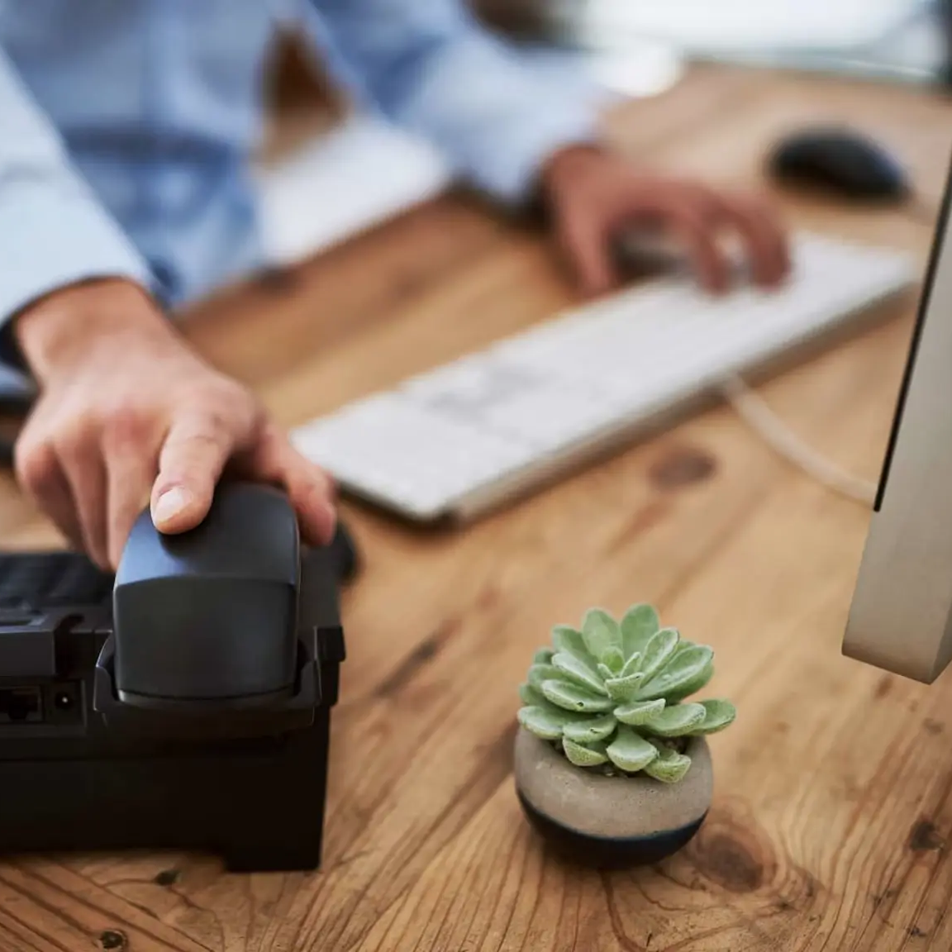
depth to the black desk phone @ <71, 701> = 632 mm
the ceramic pot @ <610, 805> actual length = 65 mm
camera depth of the ceramic pot @ <610, 805> = 631 mm
